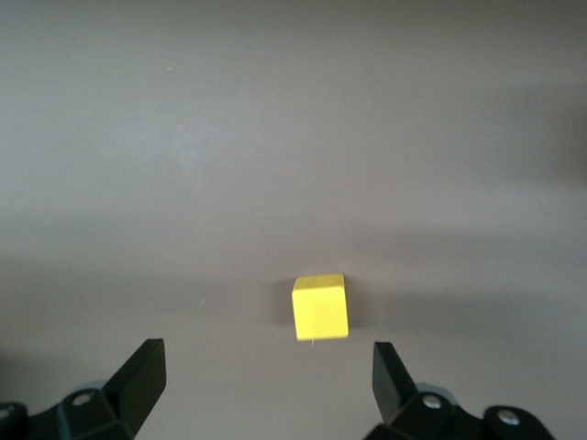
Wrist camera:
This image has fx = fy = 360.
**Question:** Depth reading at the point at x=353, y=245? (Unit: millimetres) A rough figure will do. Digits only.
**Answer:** 374

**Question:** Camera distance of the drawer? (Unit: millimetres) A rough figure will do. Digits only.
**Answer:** no drawer in view

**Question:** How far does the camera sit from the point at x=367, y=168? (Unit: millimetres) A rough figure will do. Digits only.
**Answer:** 363

